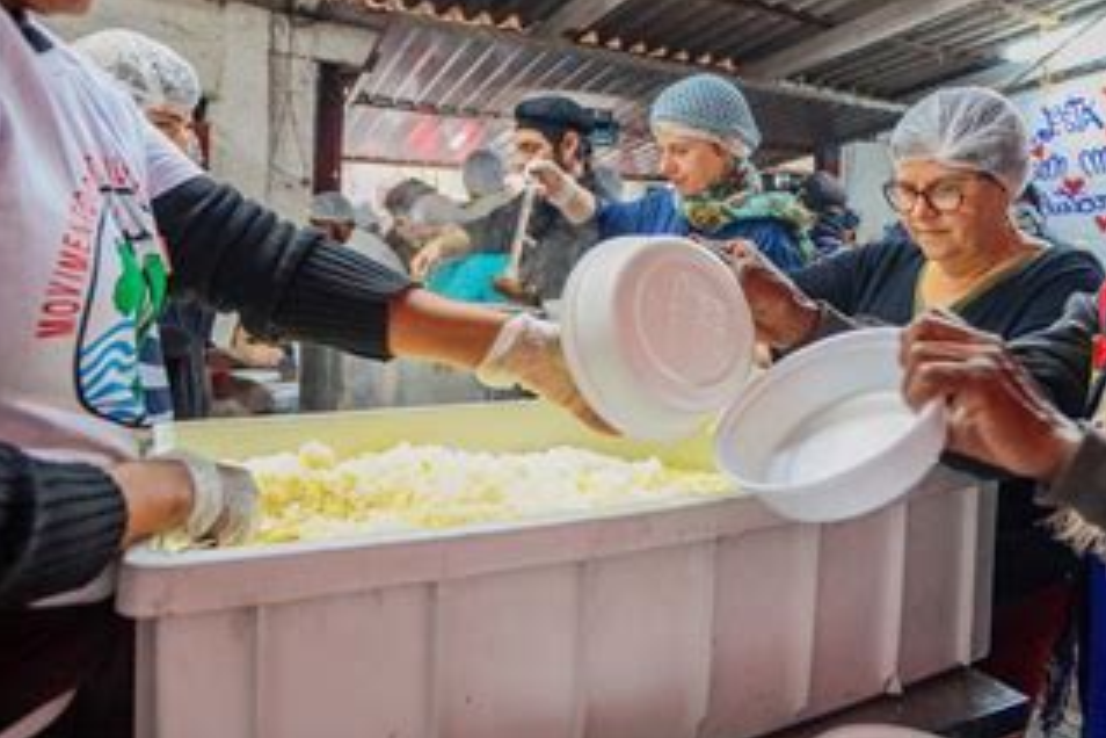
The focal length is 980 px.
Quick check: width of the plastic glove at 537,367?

Approx. 0.09 m.

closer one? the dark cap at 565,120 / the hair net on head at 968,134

The hair net on head.

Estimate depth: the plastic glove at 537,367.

Approx. 1.16 m.

